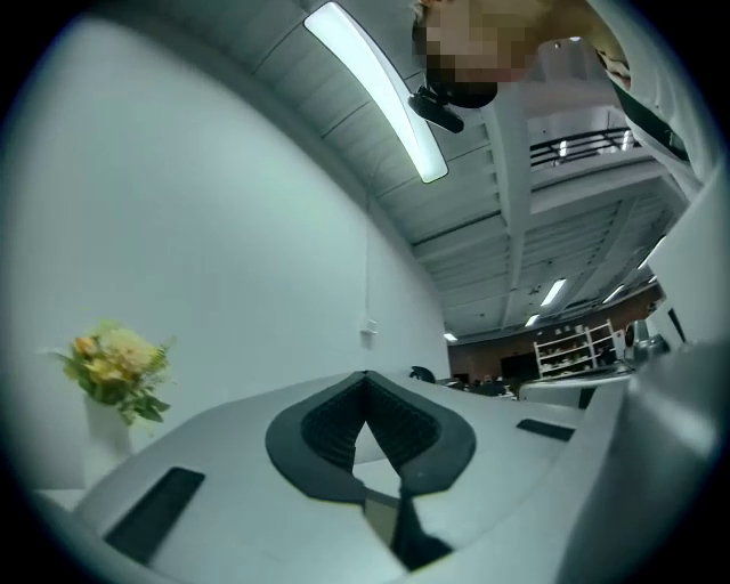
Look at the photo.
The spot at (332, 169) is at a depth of 1.07m.
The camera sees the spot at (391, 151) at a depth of 1.15m.
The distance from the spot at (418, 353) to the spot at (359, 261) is 0.95m.
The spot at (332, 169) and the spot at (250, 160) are 0.66m apart.
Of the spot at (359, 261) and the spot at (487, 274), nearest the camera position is the spot at (359, 261).
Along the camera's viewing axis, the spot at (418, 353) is 1.41m out.
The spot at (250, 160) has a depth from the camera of 0.55m.
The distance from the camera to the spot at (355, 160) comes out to 1.23m.
